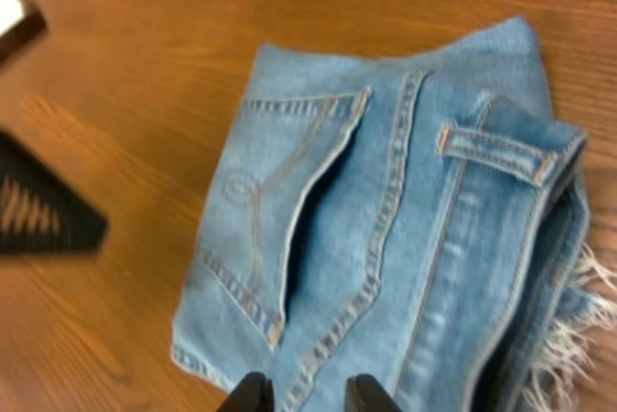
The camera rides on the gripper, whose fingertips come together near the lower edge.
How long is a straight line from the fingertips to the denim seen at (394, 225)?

Approximately 6.1 inches

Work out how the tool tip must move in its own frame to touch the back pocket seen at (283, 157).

0.6 inches to the left / 0.8 inches down / 8.6 inches forward

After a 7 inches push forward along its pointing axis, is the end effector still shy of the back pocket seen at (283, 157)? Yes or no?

Yes

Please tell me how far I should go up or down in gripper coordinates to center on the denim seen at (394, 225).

1.3 inches down

